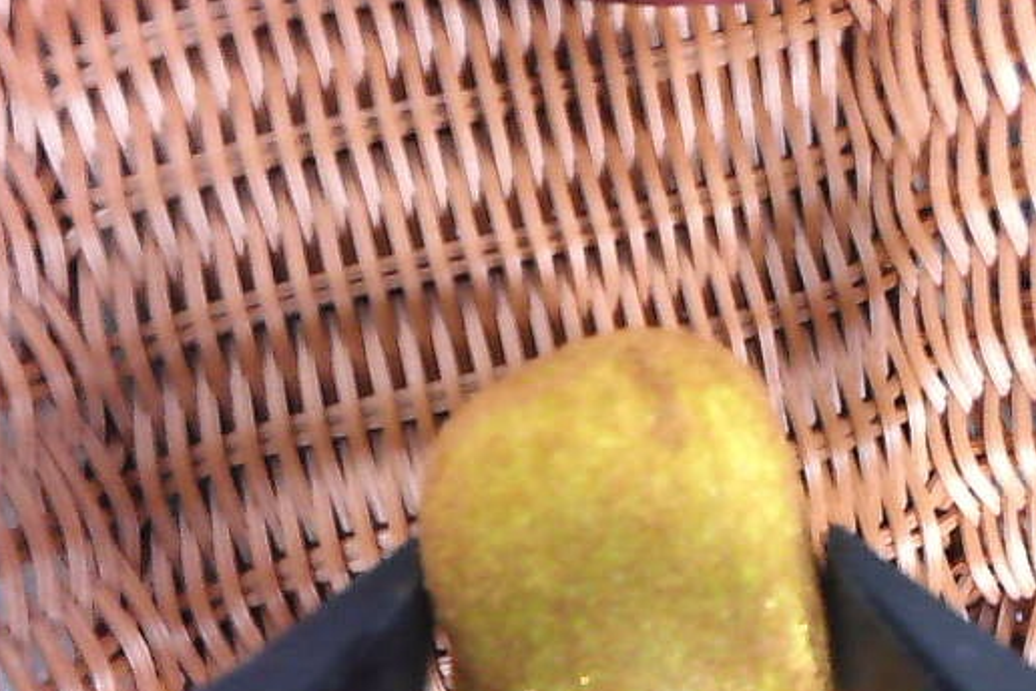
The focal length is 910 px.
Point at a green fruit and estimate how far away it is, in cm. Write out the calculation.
Pixel: (621, 565)
Edge pixels: (442, 626), (810, 552)
Size in the image = √((810 − 442)² + (626 − 552)²) = 375 px
Real size ≈ 4.3 cm
Depth = focal length × real size / size in the image = 910 × 4.3 / 375 = 10.4 cm
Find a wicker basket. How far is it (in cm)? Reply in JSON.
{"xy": [318, 165], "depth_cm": 14.5}
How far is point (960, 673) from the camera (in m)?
0.084
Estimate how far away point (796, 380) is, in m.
0.159
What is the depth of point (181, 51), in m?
0.141
